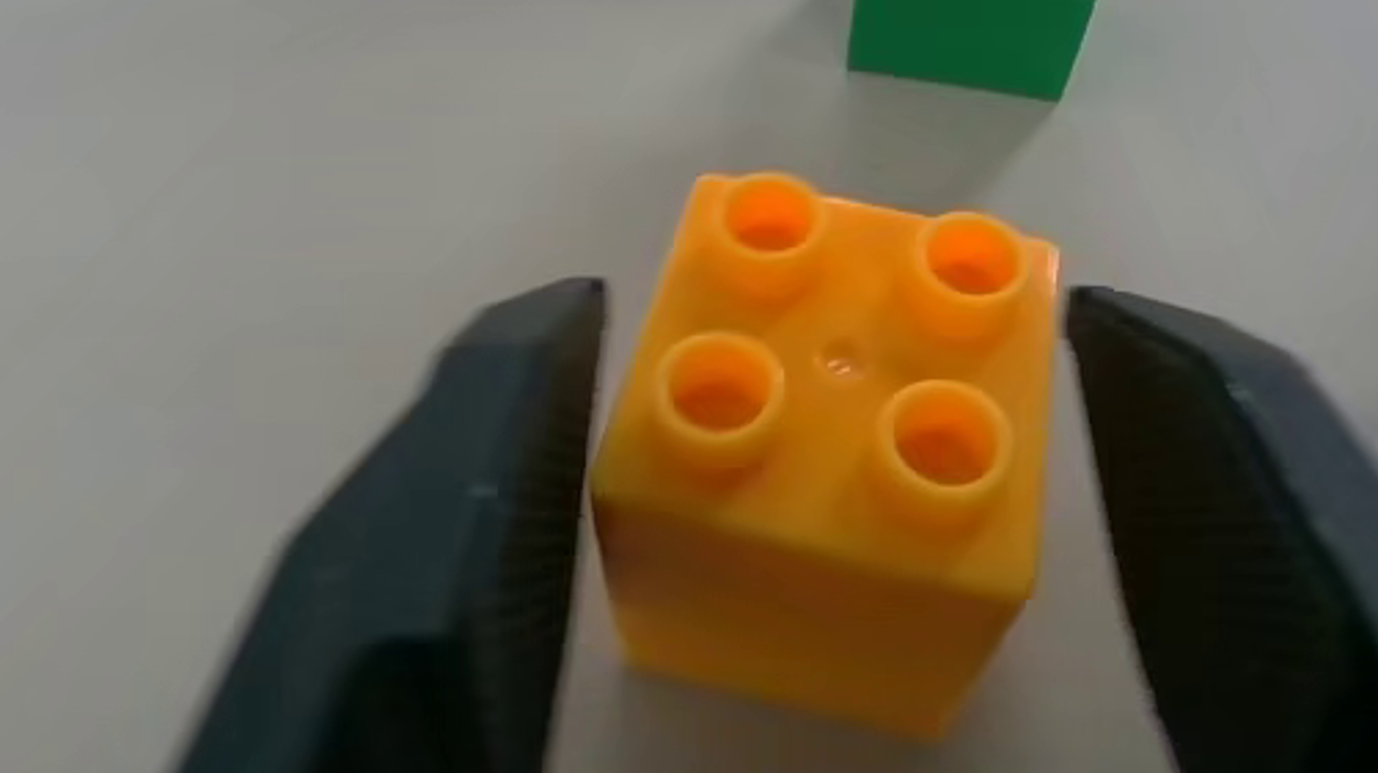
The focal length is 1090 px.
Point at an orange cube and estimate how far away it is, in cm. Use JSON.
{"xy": [829, 447], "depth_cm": 8.3}
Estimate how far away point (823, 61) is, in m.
0.156
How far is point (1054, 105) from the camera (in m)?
0.149
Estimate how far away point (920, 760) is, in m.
0.092
